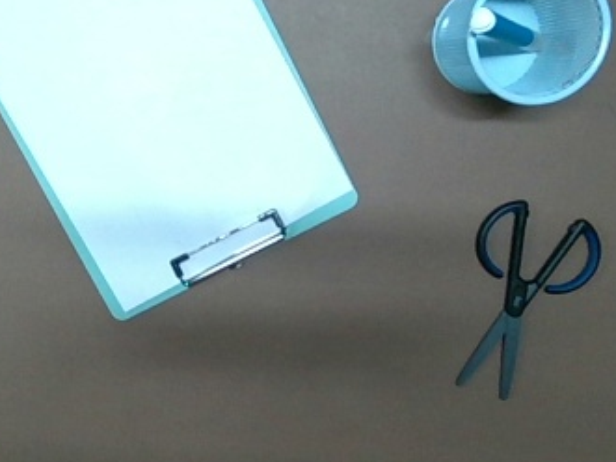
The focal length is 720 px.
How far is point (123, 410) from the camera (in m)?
0.611
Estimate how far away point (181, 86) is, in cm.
55.9
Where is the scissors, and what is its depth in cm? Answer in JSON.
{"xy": [518, 287], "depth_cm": 57.3}
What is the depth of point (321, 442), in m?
0.608
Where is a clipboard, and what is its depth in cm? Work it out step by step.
Pixel: (112, 25)
Opposite edges: (19, 146), (270, 18)
Size in the image = sqrt((270 - 19)^2 + (146 - 18)^2) = 282 px
True size ≈ 22.0 cm
Depth = focal length * true size / size in the image = 720 * 22.0 / 282 = 56.2 cm
